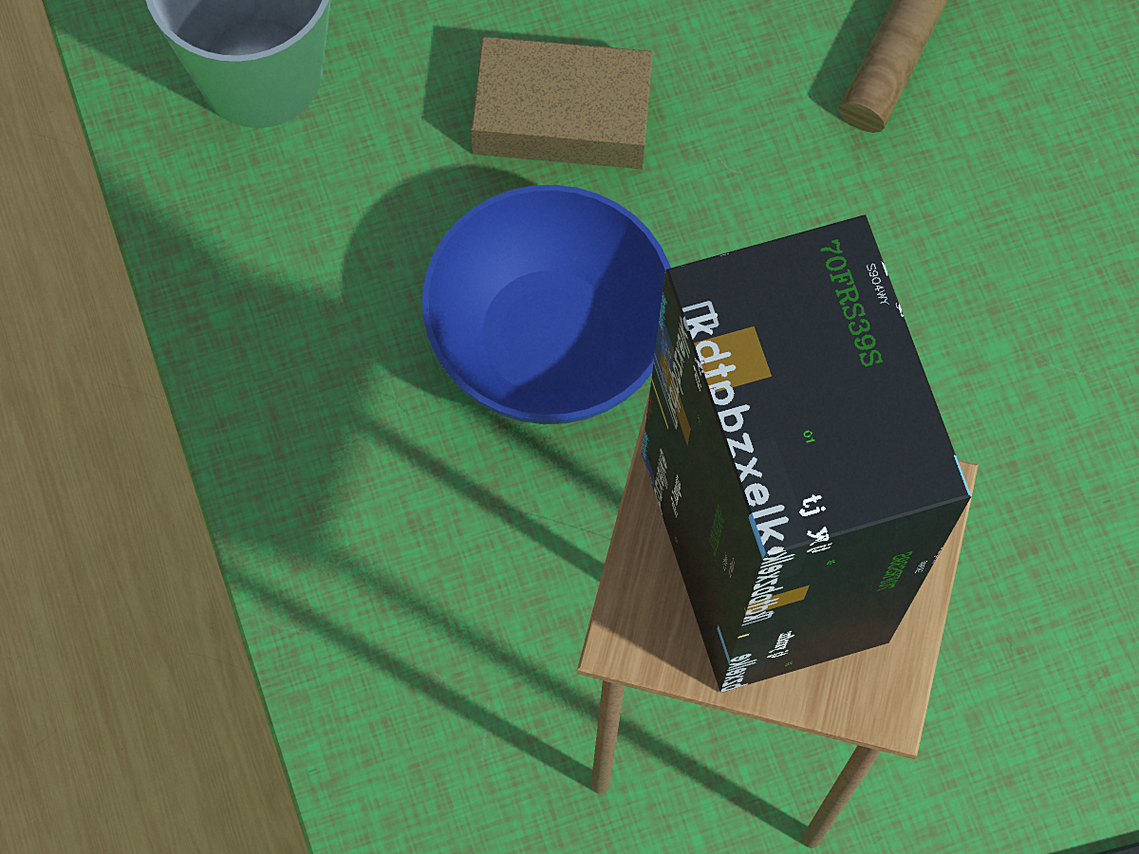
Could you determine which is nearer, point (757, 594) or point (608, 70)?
point (757, 594)

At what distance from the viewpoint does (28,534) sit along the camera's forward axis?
1.778 meters

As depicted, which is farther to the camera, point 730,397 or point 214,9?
point 214,9

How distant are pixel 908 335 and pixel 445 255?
1.524 ft

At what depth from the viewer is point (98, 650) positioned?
1749mm

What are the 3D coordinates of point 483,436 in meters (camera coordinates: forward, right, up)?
(1.156, -0.041, -0.004)

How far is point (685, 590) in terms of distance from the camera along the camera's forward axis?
2.842 feet

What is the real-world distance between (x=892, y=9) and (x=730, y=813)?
0.413 m

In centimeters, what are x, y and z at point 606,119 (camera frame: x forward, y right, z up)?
(118.1, 1.8, 15.1)

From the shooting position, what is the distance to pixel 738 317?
2.341ft

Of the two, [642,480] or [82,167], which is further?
[82,167]

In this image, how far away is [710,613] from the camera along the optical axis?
82.4 cm

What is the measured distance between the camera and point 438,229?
1192 mm

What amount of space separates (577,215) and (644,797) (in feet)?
0.920

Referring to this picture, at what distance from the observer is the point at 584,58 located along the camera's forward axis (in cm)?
119.1

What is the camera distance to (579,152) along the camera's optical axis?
1191 mm

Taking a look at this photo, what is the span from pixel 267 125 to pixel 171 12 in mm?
78
